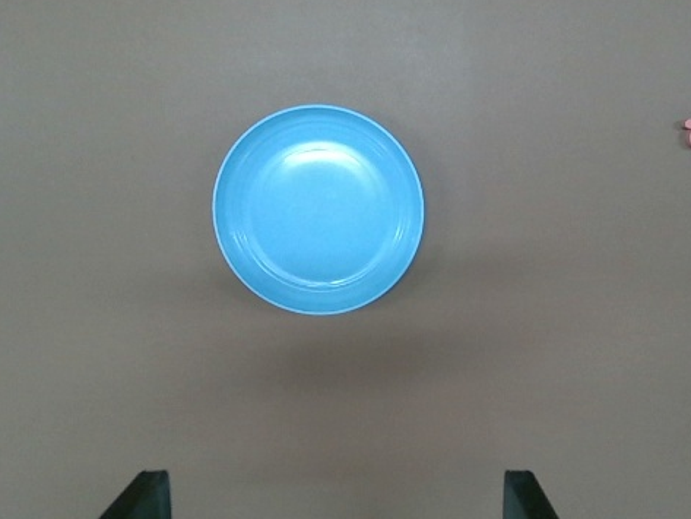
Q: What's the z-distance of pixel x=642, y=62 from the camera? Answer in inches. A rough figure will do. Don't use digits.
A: twenty-one inches
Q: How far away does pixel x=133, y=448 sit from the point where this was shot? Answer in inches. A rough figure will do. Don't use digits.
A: twenty-four inches
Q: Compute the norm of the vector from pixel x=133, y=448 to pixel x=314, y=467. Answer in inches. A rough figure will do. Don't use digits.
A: eight inches
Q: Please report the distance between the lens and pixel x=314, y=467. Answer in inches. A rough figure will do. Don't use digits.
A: twenty-four inches
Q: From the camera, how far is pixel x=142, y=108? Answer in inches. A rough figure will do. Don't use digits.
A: twenty-one inches
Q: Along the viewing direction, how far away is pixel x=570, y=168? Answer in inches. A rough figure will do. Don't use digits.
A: twenty-one inches
